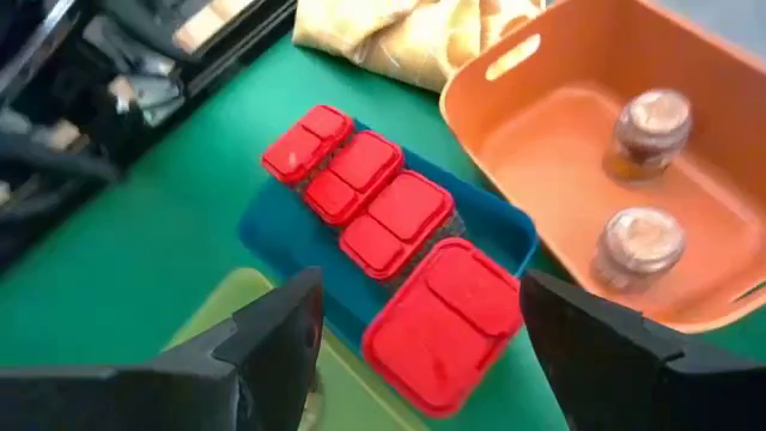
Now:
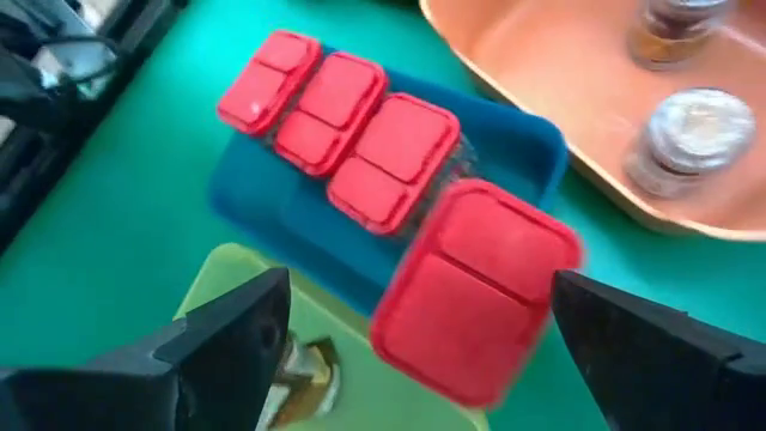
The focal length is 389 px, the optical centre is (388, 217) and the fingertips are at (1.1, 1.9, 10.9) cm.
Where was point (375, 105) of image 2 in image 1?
[389, 177]
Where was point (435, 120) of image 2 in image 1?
[434, 195]
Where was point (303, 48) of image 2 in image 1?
[340, 122]
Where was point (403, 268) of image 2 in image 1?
[397, 296]
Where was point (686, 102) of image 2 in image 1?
[635, 215]
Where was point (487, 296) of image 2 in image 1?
[458, 327]
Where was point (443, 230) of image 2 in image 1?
[430, 271]
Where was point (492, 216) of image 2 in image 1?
[467, 266]
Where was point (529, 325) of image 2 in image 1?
[487, 353]
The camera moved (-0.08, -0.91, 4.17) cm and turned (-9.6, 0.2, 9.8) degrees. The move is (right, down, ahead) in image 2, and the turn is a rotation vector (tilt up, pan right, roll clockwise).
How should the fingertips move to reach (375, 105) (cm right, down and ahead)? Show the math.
Match in image 1: (389, 177)
Lens distortion: small
Corrected for the turn = (389, 177) rotated by (9.6, -0.2, -9.8) degrees = (375, 110)
Shift in y = 110 - 105 = 5 px, too small to triangulate
Estimated depth ≈ 19.7 cm
Right of the camera = (x - centre x) · depth / focal length = (375 - 388) · 19.7 / 389 = -0.7 cm
Down from the camera = (y - centre y) · depth / focal length = (105 - 217) · 19.7 / 389 = -5.7 cm
From the fingertips = (right, down, depth) - fingertips = (-0.7, -5.7, 19.7) - (1.1, 1.9, 10.9) = (-1.8, -7.6, 8.8) cm
Between the fingers? no
